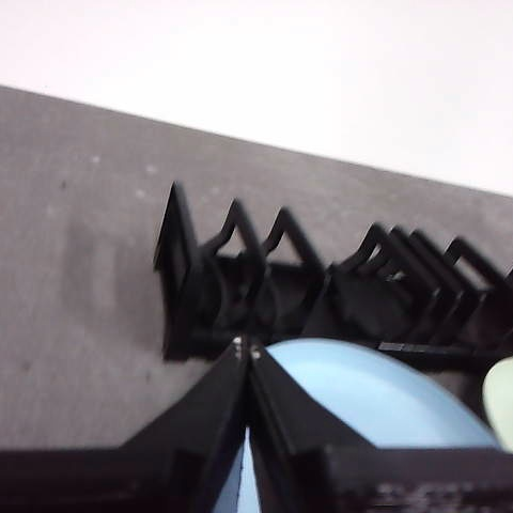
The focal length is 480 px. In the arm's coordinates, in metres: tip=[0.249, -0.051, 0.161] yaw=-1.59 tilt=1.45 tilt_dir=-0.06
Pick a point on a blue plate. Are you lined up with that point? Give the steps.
Blue plate: pixel (367, 390)
Going straight down, the gripper lands: below the image
Offset right in the image ≈ 0.135 m
Offset up in the image ≈ 0.169 m
Image right, in the arm's axes = (cos(yaw), sin(yaw)) = (cos(-1.59), sin(-1.59)) = (-0.019, -1.000)
Image up, in the arm's axes = (-sin(yaw), cos(yaw)) = (1.000, -0.019)
Move = offset right * image right + offset up * image up = 0.135 * (-0.019, -1.000) + 0.169 * (1.000, -0.019) = (0.166, -0.138) m
Goal = tip + move = (0.249, -0.051) + (0.166, -0.138) = (0.415, -0.189) m
Length of the move = sqrt(0.166^2 + (-0.138)^2) = 0.216 m
Lined up (within 0.02 m)? 0.216 >= 0.02, so no
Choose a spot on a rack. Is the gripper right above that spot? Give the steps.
Rack: pixel (345, 294)
Going straight down, the gripper lands: below the image
Offset right in the image ≈ 0.132 m
Offset up in the image ≈ 0.274 m
Image right, in the arm's axes = (cos(yaw), sin(yaw)) = (cos(-1.59), sin(-1.59)) = (-0.019, -1.000)
Image up, in the arm's axes = (-sin(yaw), cos(yaw)) = (1.000, -0.019)
Move = offset right * image right + offset up * image up = 0.132 * (-0.019, -1.000) + 0.274 * (1.000, -0.019) = (0.271, -0.137) m
Goal = tip + move = (0.249, -0.051) + (0.271, -0.137) = (0.520, -0.188) m
Length of the move = sqrt(0.271^2 + (-0.137)^2) = 0.304 m
Lined up (within 0.02 m)? 0.304 >= 0.02, so no
